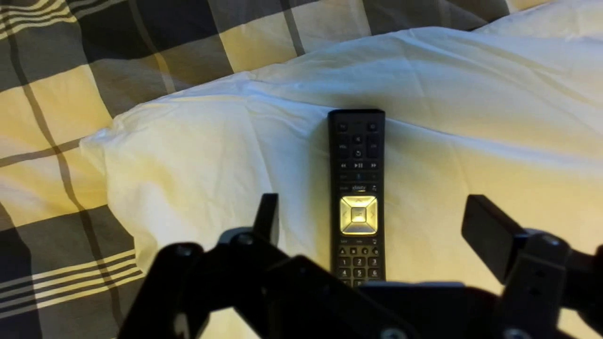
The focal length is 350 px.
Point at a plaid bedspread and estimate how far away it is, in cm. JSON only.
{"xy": [99, 54], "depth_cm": 38.5}
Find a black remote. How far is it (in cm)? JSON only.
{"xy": [356, 125], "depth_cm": 29.4}
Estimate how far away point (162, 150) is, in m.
0.319
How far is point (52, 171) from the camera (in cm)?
39.6
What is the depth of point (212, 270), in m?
0.110
